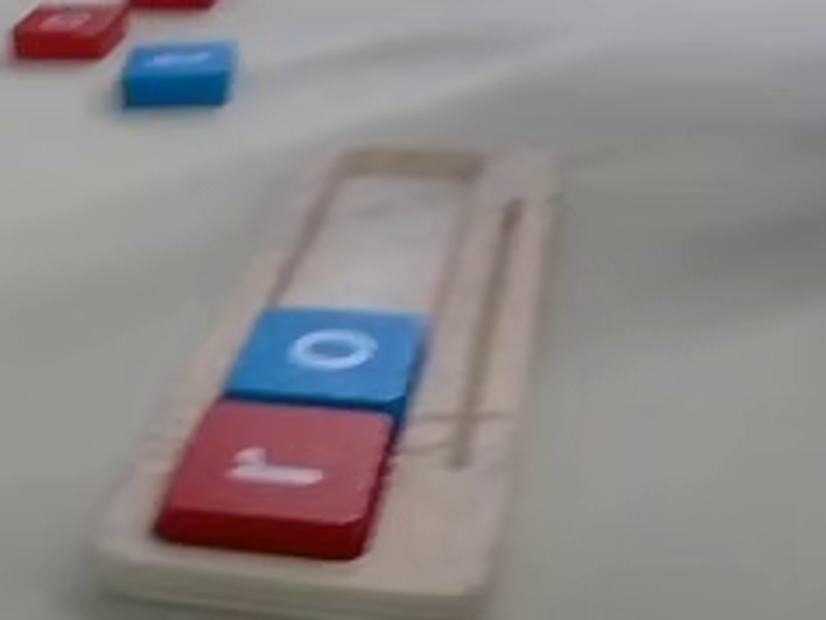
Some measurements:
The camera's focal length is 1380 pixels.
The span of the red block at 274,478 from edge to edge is 3cm.
